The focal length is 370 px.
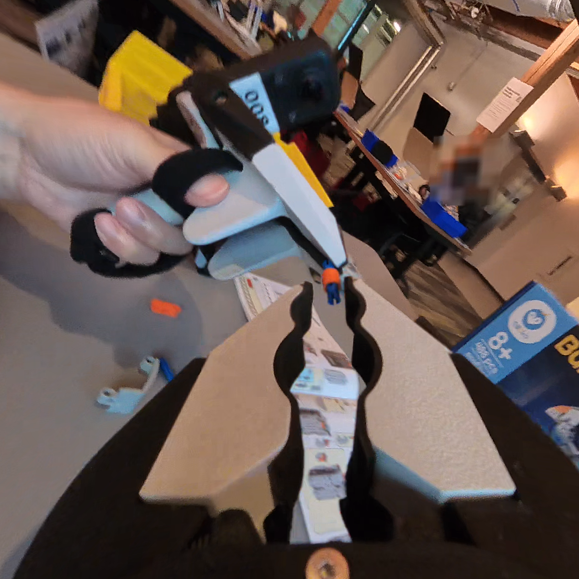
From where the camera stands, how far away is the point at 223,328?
1.230ft

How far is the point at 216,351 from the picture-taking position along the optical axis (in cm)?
9.9

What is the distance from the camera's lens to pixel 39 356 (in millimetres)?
254

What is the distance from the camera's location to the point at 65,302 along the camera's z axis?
0.295m

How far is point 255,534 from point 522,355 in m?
0.380

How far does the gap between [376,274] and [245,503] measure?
77.6cm

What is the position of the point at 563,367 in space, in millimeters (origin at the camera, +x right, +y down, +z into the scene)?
(257, 74, 311)

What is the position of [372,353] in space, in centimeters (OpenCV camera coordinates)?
(2.2, 1.7, 9.5)

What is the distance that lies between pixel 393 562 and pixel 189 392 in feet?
0.184

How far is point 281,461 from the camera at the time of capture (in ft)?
0.226

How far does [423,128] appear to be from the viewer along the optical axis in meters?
2.474

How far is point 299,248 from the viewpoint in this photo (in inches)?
7.54

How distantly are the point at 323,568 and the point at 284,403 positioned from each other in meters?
0.035

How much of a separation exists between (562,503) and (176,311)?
12.84 inches

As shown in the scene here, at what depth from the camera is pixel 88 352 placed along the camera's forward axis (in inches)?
10.83

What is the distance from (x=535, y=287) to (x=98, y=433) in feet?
1.324

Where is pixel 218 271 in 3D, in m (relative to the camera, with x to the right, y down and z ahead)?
(-0.036, -0.008, 0.201)

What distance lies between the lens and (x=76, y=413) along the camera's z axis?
0.781 ft
